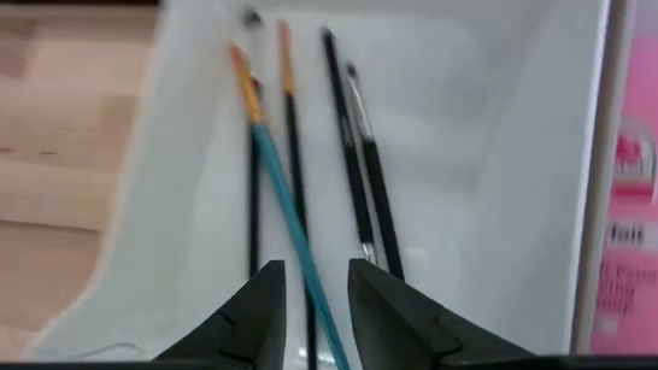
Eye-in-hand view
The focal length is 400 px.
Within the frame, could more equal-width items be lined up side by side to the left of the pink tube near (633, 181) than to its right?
Yes
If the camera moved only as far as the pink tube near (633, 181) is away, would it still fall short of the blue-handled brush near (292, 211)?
Yes
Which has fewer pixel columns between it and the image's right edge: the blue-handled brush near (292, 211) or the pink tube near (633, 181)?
The pink tube
